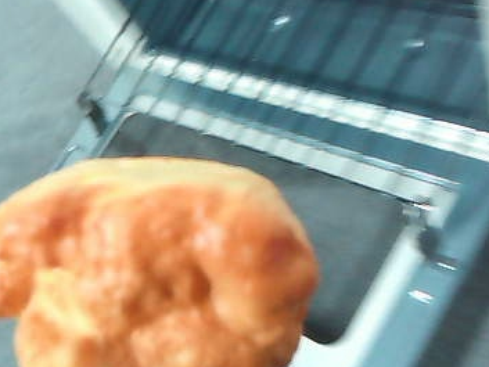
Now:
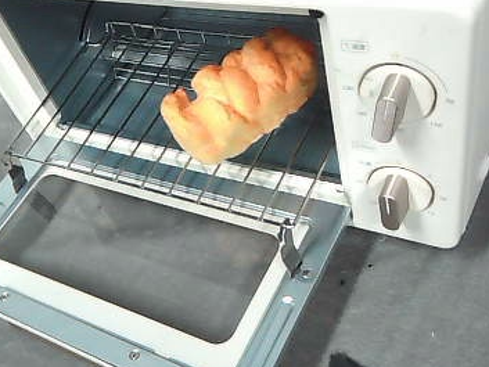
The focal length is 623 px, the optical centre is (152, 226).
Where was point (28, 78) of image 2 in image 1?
out of view
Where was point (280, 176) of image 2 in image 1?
[415, 121]
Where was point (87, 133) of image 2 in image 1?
[176, 62]
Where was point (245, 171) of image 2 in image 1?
[369, 113]
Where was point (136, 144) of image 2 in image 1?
[232, 77]
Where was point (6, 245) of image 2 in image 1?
hidden
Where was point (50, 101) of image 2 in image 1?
[133, 24]
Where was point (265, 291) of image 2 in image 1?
[388, 280]
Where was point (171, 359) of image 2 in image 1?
hidden
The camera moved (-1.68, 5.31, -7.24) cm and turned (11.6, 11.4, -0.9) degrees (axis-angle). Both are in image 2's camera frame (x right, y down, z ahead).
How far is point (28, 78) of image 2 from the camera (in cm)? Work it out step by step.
In image 1: out of view, so can't triangulate
Estimated depth ≈ 50.7 cm
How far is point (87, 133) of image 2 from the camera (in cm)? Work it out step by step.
In image 1: (176, 62)
Lens distortion: small
Without the rotation = (176, 62) rotated by (-11.6, -11.4, 0.9) degrees = (54, 190)
Disparity in y = 190 - 133 = 57 px
Pixels from centre = 190 - 226 = -36 px
Depth = (focal length * move down - pixels from centre * move ahead) / disparity = (623 * 5.31 - (-36) * (-7.24)) / 57 = (3308.13 - 260.64) / 57 = 3047.49 / 57 = 53.5 cm
